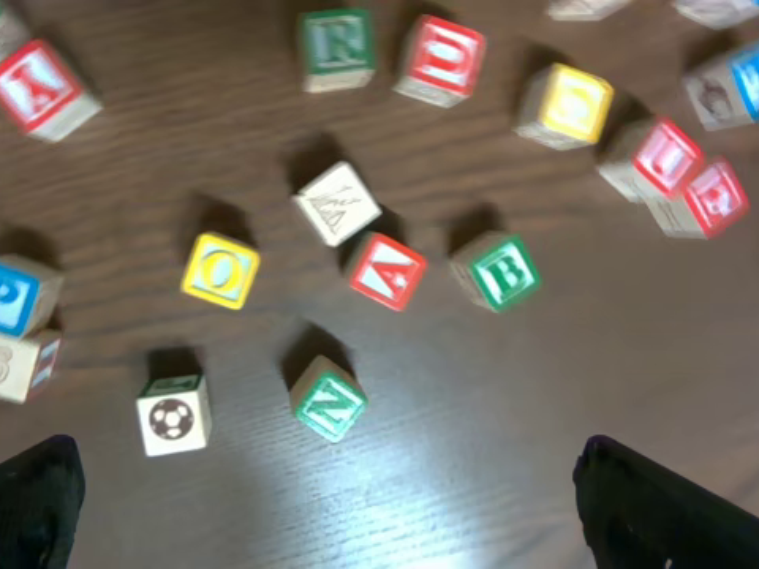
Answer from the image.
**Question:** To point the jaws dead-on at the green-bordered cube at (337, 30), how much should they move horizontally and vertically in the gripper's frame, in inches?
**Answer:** Move 0.3 inches right and 2.9 inches up.

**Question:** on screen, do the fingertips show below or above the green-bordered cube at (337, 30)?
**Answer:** In the frame, the fingertips are below the green-bordered cube at (337, 30).

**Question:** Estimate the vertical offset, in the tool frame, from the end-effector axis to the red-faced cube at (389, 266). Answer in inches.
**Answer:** The gripper should go 1.2 inches down.

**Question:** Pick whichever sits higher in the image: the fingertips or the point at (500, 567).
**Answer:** The fingertips are higher in the image.

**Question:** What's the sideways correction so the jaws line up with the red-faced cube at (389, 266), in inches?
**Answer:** Something like 1.3 inches right.

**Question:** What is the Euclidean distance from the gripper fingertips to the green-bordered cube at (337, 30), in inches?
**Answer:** It measures 8.1 inches.

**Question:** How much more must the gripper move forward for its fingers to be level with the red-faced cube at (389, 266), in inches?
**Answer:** The red-faced cube at (389, 266) is 6.3 inches ahead.

